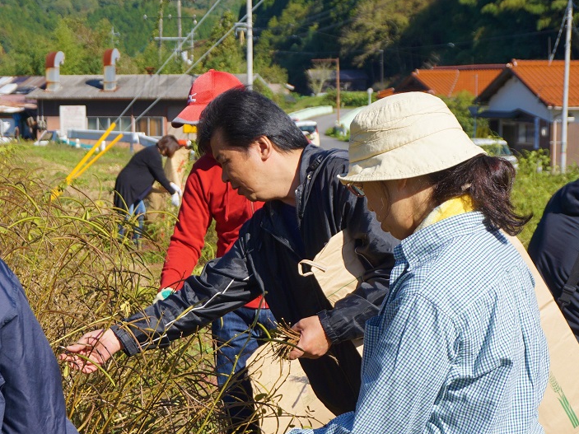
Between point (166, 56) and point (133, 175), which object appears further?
point (166, 56)

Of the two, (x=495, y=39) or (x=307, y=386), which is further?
(x=495, y=39)

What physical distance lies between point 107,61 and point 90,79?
2646 mm

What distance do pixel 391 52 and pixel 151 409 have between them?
63019 millimetres

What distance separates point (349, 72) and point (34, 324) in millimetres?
68874

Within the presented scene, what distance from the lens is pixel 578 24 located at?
41.9m

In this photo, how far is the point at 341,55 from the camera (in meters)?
68.5

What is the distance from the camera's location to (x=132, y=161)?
6.85 m

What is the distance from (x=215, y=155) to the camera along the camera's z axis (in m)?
2.32

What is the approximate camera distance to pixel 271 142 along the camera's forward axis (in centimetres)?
223

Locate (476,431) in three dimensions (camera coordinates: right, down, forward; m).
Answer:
(0.32, 0.36, 1.32)

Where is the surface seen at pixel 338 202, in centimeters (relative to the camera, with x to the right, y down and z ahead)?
(13, -4, 207)

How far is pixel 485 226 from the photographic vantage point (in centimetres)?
140

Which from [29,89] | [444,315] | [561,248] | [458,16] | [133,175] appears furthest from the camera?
[458,16]

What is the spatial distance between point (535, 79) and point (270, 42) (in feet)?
156

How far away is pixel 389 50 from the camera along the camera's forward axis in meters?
62.8

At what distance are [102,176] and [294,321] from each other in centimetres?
1105

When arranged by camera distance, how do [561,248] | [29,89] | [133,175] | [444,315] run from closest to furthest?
1. [444,315]
2. [561,248]
3. [133,175]
4. [29,89]

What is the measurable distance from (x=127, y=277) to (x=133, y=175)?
4556 millimetres

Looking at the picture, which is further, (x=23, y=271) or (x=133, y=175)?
(x=133, y=175)

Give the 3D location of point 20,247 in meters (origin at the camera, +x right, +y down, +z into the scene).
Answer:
(-0.72, 0.08, 2.07)

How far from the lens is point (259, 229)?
235cm

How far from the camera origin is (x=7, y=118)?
120ft
